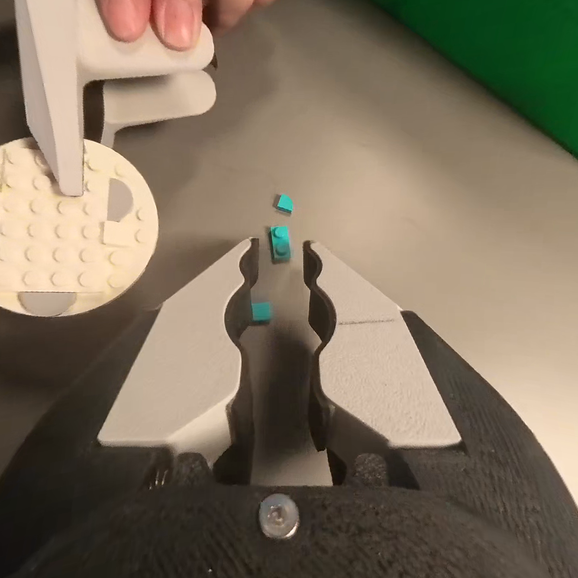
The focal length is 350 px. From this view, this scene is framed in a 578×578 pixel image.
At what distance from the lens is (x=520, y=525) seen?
0.180ft

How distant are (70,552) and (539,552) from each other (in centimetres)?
6.5

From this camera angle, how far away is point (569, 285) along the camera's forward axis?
0.555 ft

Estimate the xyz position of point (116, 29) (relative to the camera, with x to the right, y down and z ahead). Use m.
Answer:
(-0.057, -0.085, 0.108)

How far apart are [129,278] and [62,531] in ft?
0.268

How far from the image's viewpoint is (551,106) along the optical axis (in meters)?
0.182

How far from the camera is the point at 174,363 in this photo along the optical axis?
80 mm

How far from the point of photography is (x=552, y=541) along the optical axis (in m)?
0.053

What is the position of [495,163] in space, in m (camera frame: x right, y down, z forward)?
(0.111, -0.069, 0.188)

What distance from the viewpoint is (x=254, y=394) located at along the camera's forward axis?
5.74 inches

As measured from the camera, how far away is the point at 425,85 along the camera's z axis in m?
0.201

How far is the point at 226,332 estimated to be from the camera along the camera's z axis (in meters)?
0.088

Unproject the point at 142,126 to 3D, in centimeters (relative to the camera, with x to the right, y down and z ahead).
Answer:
(-7.9, -8.8, 18.1)

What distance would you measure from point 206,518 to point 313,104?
19.9 centimetres

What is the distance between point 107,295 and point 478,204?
17.7cm

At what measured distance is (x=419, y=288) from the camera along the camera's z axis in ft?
0.538
